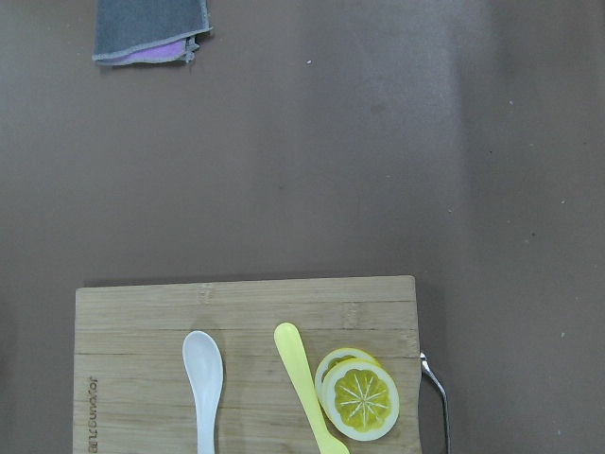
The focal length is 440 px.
From the camera's viewpoint, the farther of the surface at <477, 42> and the surface at <169, 174> is the surface at <169, 174>.
Relative to the camera, the surface at <281, 375> sits at a depth of 38 cm.
The surface at <207, 182> appears at a camera distance of 43 cm.
How much farther the surface at <302, 58> is than the surface at <590, 316> from the camera: 8 cm.
In camera coordinates, the surface at <42, 49> has a depth of 50 cm.
